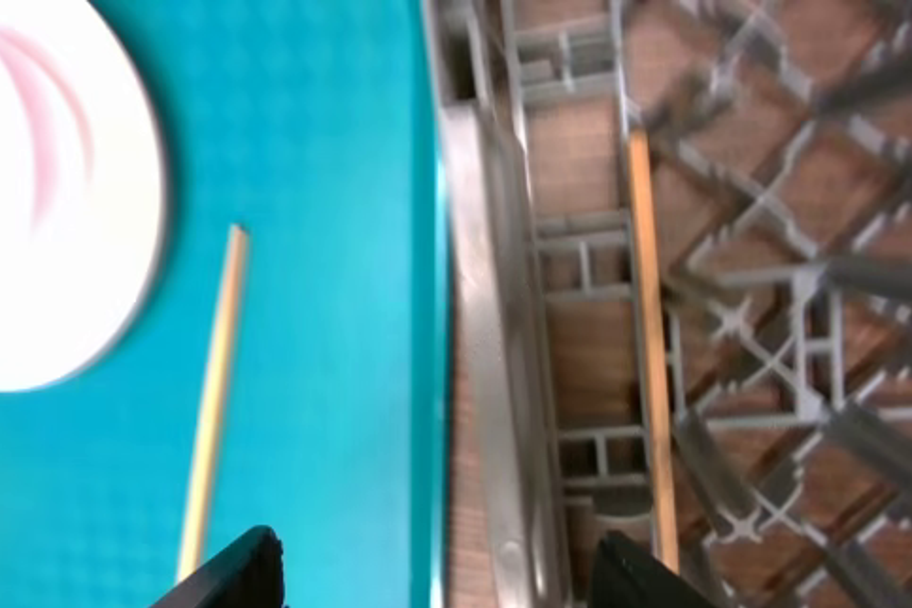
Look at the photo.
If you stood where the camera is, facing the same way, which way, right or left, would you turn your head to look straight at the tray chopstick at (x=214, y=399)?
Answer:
left
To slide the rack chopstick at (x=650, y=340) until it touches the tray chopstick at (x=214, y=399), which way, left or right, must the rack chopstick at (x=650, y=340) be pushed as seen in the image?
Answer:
left
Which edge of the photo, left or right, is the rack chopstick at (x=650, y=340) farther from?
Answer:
left
